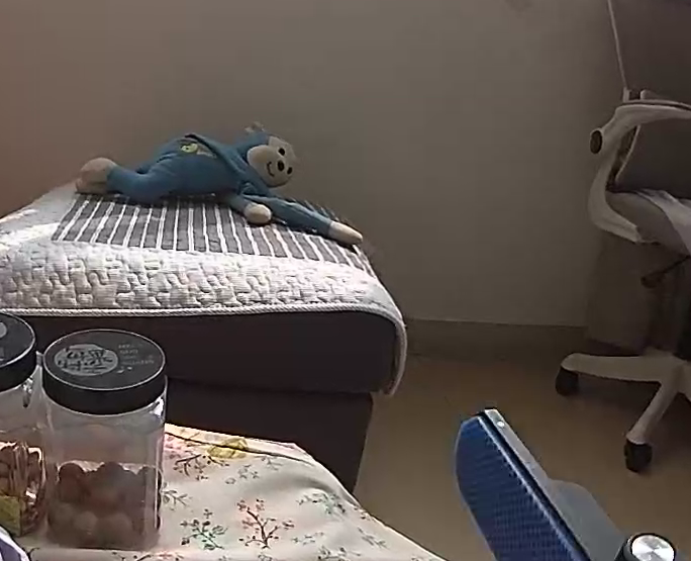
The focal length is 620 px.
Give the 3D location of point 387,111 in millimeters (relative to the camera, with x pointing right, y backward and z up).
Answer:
(98, -1314, 359)

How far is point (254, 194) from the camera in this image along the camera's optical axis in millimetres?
1005

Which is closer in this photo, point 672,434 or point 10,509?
point 10,509

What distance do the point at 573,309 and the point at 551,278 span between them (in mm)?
125

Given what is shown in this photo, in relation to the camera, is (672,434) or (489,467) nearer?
(489,467)

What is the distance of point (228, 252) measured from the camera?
2.588ft

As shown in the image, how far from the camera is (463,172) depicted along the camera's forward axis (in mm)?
1399

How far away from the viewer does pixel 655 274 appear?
47.64 inches

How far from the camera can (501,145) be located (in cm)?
139.7

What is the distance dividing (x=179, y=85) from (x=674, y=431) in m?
1.344

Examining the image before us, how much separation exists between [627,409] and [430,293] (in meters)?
0.565

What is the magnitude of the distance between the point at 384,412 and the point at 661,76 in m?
0.965

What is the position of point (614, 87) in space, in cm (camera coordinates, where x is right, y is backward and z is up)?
(69.4, -140.8, 45.9)

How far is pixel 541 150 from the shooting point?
4.666ft

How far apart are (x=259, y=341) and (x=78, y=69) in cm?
78.2

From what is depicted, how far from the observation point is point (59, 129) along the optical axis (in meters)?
1.168

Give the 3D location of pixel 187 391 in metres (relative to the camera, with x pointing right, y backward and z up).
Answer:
(-0.192, -0.745, -0.139)

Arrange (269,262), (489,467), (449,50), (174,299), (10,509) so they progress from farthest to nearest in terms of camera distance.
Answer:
(449,50), (269,262), (174,299), (10,509), (489,467)

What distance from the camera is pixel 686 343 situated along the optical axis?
4.225ft

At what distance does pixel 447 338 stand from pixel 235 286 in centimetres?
89.2

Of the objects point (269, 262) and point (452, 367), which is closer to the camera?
point (269, 262)

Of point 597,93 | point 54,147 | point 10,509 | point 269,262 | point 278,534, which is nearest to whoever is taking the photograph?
point 10,509

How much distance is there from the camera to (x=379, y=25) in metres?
1.249
